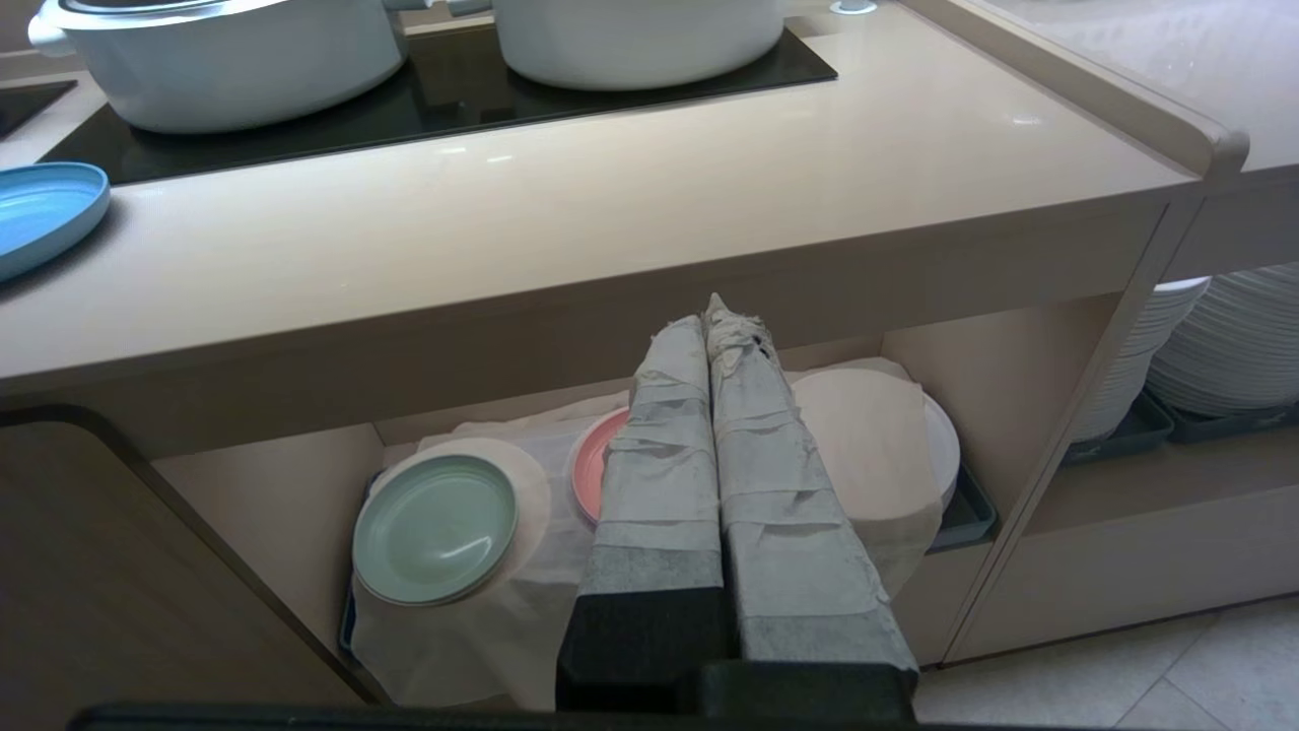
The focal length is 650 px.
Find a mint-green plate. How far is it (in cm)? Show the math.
Pixel: (439, 519)
Opposite edges: (355, 529), (515, 529)
Size in pixels = 515 - 355 = 160 px
Real size ≈ 18.6 cm
Depth = focal length × real size / size in pixels = 650 × 18.6 / 160 = 75.6 cm
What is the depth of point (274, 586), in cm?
60.4
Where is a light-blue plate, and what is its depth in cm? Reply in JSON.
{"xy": [56, 191], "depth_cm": 55.5}
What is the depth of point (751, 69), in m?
0.658
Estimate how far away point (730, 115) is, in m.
0.579
